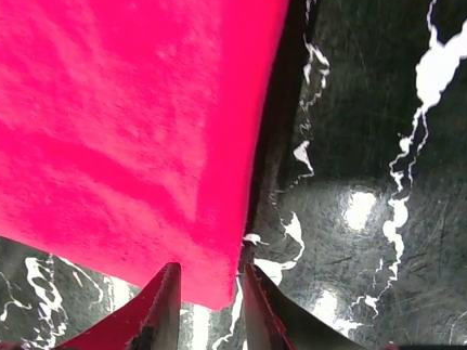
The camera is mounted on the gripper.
Operator: what sideways move puts the gripper in line with the red cloth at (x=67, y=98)? (Unit: inches) No need to be exact.
Robot: 2 in to the left
